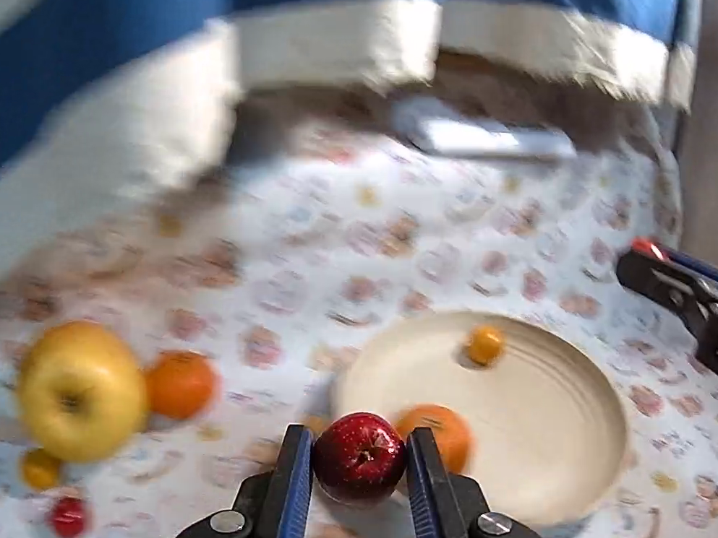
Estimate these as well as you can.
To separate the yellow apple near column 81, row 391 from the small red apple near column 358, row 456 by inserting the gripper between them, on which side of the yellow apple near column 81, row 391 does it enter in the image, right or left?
right

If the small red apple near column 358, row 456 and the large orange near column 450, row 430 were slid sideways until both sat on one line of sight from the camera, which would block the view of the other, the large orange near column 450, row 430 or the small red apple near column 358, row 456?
the small red apple

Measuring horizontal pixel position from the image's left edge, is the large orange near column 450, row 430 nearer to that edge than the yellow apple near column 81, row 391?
no

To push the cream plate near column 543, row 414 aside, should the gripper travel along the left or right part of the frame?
right

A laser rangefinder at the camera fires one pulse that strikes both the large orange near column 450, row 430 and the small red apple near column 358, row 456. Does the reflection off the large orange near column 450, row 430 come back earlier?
no

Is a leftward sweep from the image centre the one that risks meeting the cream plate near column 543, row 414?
no

